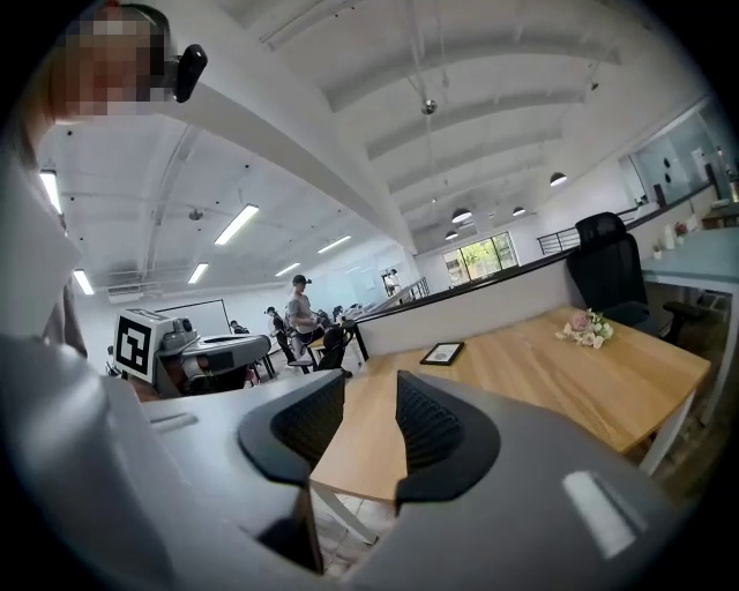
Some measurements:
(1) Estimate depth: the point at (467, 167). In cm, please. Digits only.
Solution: 364.4
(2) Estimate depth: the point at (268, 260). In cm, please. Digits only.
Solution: 579.3
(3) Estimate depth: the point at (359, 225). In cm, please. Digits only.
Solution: 553.7
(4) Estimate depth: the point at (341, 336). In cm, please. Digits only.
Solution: 106.2
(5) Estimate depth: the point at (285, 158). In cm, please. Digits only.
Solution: 92.6
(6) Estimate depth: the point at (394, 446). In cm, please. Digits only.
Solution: 36.2
